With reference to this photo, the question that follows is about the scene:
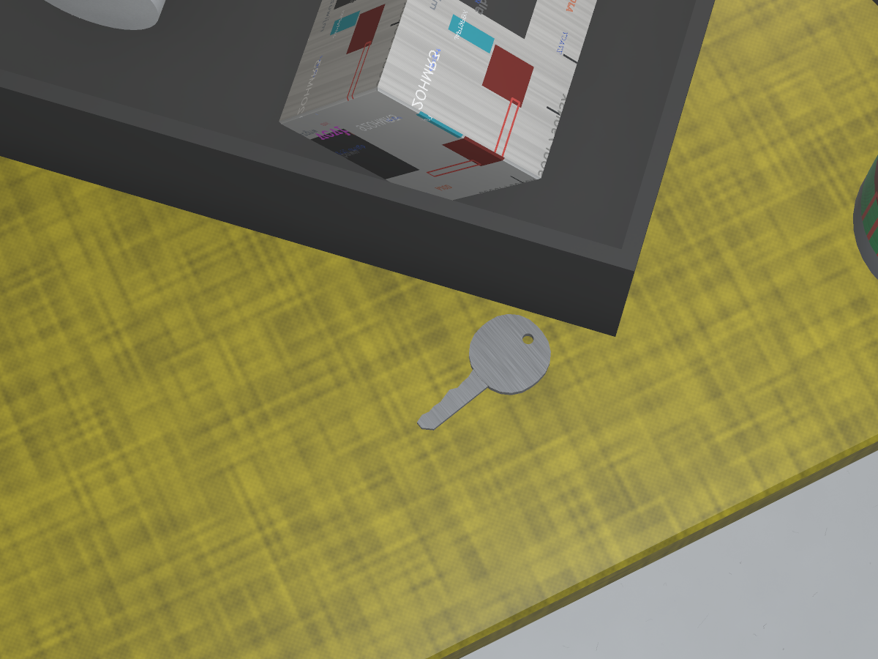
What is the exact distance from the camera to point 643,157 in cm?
74.4

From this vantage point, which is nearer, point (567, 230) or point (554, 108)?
point (554, 108)

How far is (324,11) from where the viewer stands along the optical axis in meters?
0.714

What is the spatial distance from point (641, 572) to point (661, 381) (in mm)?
699

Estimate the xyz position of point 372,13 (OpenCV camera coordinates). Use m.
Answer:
(-0.022, -0.105, 0.678)

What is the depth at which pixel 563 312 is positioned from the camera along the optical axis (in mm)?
719

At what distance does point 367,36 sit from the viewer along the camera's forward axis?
67.4 centimetres

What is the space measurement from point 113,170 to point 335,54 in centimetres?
9.5

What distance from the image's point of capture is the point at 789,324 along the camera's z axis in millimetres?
729

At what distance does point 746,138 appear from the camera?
0.749 metres

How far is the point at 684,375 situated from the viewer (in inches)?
28.49

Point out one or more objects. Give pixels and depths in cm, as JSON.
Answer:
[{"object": "key", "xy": [496, 365], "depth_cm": 72.1}]

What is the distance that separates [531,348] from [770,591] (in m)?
0.725

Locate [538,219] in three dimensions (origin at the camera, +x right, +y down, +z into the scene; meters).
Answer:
(0.036, -0.040, 0.737)

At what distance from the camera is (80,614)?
700mm

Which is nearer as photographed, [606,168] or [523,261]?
[523,261]

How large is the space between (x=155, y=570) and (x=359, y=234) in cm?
13.6

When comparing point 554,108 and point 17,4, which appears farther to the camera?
point 17,4
